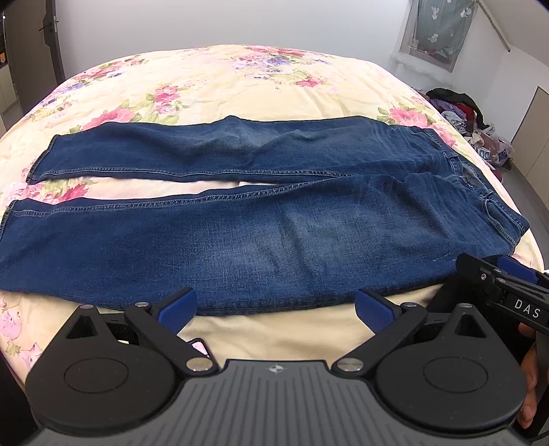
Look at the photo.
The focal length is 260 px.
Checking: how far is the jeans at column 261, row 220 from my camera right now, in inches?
Roughly 14.1in from the viewpoint.
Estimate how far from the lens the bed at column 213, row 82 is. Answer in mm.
Looks like 698mm.
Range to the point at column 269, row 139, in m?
0.492m from the camera.
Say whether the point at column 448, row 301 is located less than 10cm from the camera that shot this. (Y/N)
N
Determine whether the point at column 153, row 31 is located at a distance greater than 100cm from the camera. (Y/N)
Y
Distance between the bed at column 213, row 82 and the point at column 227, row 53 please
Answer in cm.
I get 42.9cm.
